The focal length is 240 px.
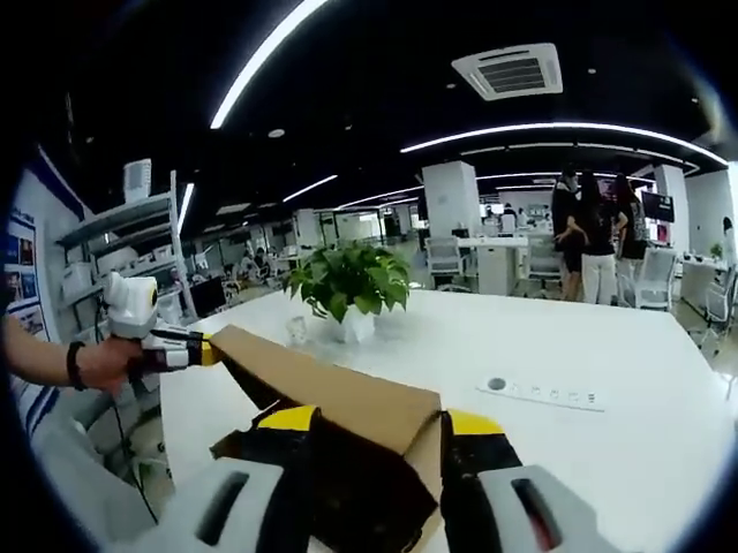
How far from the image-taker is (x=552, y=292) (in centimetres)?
250.7

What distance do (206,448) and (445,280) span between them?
334.7 centimetres

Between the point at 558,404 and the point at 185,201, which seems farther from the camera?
the point at 185,201

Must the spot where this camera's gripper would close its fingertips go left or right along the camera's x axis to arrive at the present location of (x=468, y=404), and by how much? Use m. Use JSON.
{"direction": "right", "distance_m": 0.158}

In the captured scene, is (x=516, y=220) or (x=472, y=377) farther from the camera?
(x=516, y=220)

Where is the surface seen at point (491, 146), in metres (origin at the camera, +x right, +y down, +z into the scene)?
(2.401, -3.192, 4.088)

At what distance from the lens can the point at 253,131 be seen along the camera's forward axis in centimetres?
230.5

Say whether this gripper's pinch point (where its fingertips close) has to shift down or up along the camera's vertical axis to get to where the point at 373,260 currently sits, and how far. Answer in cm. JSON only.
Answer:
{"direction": "up", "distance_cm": 15.5}

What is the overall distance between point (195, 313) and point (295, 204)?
5193mm

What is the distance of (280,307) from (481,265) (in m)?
2.553

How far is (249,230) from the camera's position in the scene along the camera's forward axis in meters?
5.662

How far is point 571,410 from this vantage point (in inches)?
11.99

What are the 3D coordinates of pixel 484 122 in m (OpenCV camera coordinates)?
(1.658, -2.730, 2.846)

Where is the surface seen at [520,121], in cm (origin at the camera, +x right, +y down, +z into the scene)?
(216.1, -267.5, 253.6)

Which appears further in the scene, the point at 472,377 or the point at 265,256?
the point at 265,256

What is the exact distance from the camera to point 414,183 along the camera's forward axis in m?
5.546

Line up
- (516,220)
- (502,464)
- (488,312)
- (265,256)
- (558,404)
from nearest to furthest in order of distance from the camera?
(502,464), (558,404), (488,312), (516,220), (265,256)

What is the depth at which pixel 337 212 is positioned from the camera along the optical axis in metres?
5.937

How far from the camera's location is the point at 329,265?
620mm

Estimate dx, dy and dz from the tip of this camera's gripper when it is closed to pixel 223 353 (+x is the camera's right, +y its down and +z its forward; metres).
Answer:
(-0.194, 0.011, 0.109)

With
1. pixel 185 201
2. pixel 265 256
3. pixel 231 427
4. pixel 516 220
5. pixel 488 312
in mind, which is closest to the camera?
pixel 231 427

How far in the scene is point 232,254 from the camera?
5410 mm

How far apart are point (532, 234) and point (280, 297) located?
2813mm

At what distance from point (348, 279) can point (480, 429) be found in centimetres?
59.3

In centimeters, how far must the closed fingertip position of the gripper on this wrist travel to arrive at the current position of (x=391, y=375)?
44.5

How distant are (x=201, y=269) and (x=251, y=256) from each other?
1.425 metres

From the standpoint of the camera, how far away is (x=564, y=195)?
1.780 m
